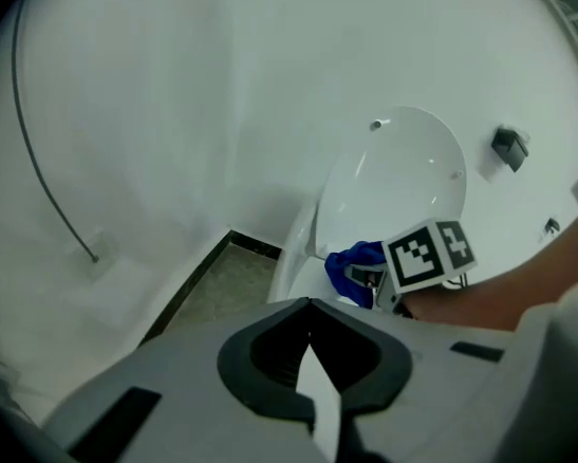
Estimate how far from the lens pixel (347, 326) is. Measure in millimeters. No need to be exact. Answer in JSON.
=> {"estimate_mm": 70}
Pixel (189, 234) — depth, in millimeters? No need to be exact. Answer in JSON.
=> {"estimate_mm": 588}
what depth is pixel (401, 95) at
Measure in millimeters. No need to be exact. Answer in JSON.
=> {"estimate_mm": 364}
Give the range difference of pixel (399, 100) relative to pixel (394, 258). Measure in millimeters. No need to be exact. Answer in JSON.
=> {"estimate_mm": 206}
Say which is more distant from the camera: pixel (422, 240) or pixel (356, 238). Answer in JSON.
=> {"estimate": "pixel (356, 238)"}
